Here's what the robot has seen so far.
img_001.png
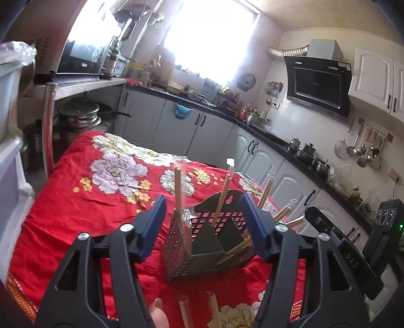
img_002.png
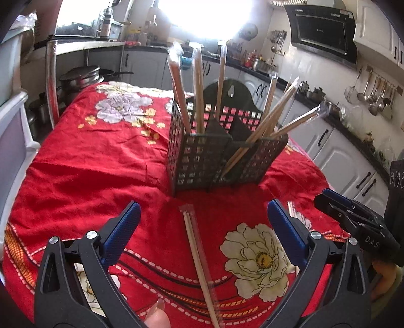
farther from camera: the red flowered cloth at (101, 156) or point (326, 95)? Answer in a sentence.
Given the red flowered cloth at (101, 156) and point (326, 95), the farther one from the lens is point (326, 95).

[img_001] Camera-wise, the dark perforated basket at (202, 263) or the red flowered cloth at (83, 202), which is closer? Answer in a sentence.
From the camera's viewpoint, the closer of the dark perforated basket at (202, 263) and the red flowered cloth at (83, 202) is the dark perforated basket.

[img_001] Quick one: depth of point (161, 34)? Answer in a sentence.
Along the camera's viewing axis, point (161, 34) is 141.4 centimetres out.

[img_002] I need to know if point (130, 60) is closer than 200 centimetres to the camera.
Yes

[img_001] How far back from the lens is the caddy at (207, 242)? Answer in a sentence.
The caddy at (207, 242) is at a depth of 22.5 centimetres.

